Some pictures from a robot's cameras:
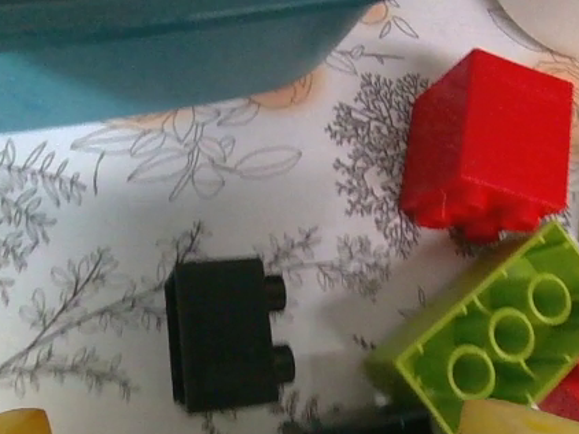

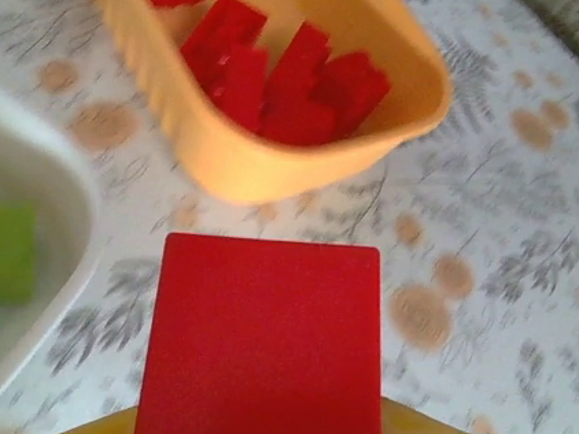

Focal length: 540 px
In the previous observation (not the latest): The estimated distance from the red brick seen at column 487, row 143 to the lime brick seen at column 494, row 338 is 0.05 m.
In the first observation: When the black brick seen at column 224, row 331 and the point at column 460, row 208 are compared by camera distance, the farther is the point at column 460, row 208.
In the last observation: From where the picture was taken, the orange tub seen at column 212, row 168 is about 0.26 m away.
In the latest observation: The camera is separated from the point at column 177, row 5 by 0.33 m.
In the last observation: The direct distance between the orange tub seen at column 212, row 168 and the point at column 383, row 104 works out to 0.14 m.
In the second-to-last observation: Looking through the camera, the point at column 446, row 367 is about 0.13 m away.
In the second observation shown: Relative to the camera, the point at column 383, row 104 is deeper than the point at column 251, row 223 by 0.05 m.
